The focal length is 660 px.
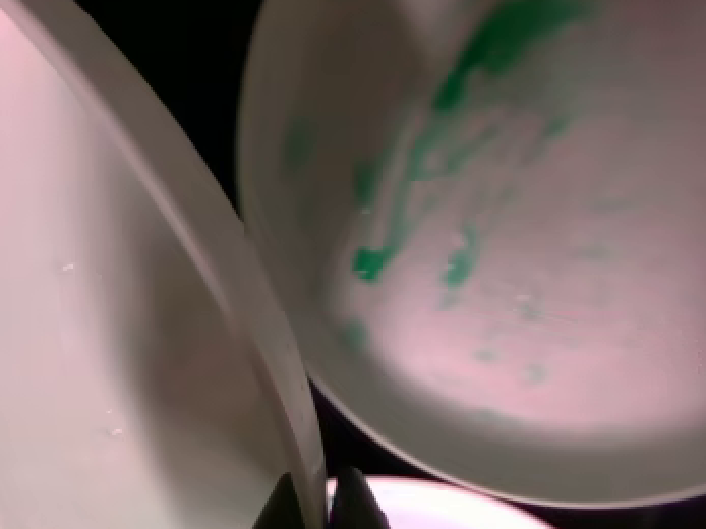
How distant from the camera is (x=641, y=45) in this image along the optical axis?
0.539 feet

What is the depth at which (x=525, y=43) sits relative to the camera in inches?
6.34

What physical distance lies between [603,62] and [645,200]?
0.127 ft

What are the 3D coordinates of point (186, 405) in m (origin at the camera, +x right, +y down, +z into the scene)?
(-0.027, 0.023, 0.104)

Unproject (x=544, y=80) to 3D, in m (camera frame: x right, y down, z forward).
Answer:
(0.046, -0.045, 0.165)

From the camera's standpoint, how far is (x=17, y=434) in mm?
119

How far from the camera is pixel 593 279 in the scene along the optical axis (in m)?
0.185

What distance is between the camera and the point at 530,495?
0.623ft

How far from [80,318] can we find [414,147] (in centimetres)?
9.7

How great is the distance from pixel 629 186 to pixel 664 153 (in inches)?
0.45

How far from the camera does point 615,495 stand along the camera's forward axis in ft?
0.622

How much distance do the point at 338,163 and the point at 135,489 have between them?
9.3 cm

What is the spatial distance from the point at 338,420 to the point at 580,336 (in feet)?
0.237

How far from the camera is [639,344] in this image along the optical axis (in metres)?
0.190

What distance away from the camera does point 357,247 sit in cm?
17.6

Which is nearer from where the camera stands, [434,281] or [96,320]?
[96,320]

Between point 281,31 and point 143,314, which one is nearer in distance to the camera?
point 143,314

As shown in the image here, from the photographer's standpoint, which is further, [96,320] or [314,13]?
[314,13]

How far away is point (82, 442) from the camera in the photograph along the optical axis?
0.115 m

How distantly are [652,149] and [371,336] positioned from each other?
8.7cm

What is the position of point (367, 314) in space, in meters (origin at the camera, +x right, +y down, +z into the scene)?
(0.004, 0.014, 0.180)
